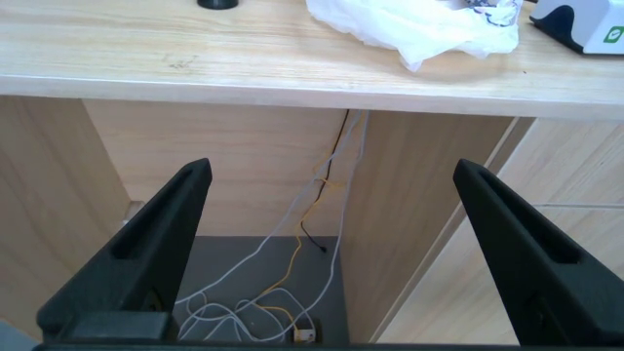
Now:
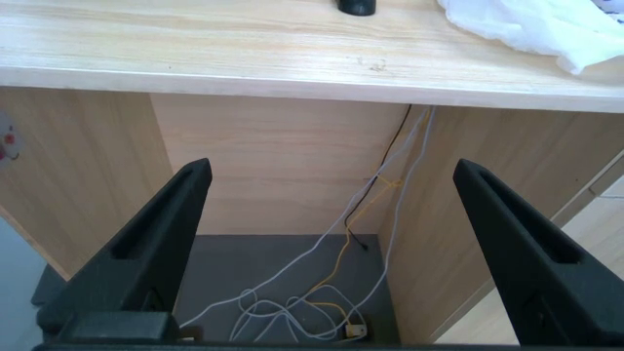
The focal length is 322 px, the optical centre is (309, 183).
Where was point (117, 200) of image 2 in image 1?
[29, 199]
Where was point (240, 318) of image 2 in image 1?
[186, 321]
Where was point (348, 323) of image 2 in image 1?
[295, 327]
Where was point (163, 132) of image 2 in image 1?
[101, 131]
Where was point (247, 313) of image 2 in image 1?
[194, 316]
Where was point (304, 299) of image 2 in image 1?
[254, 303]
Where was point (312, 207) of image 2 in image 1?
[265, 208]
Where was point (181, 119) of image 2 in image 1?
[117, 119]
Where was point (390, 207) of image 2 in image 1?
[345, 209]
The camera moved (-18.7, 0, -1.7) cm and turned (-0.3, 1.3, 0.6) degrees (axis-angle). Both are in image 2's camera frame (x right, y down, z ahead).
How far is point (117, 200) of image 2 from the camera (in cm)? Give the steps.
Same point in image 1: (29, 199)
Lens distortion: small
Corrected for the turn = (29, 199) rotated by (0.3, -1.3, -0.6) degrees = (16, 201)
Shift in x = 16 - 117 = -101 px
Pixels from centre = 16 - 309 = -293 px
Depth = (focal length * move right - pixels from centre * move ahead) / shift = (322 * (-18.7) - (-293) * (-1.7)) / (-101) = (-6021.4 - 498.1) / (-101) = -6519.5 / (-101) = 64.5 cm
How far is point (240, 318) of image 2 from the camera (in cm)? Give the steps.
Same point in image 1: (186, 321)
Lens distortion: small
Corrected for the turn = (186, 321) rotated by (0.3, -1.3, -0.6) degrees = (179, 322)
Shift in x = 179 - 240 = -61 px
Pixels from centre = 179 - 309 = -130 px
Depth = (focal length * move right - pixels from centre * move ahead) / shift = (322 * (-18.7) - (-130) * (-1.7)) / (-61) = (-6021.4 - 221) / (-61) = -6242.4 / (-61) = 102.3 cm
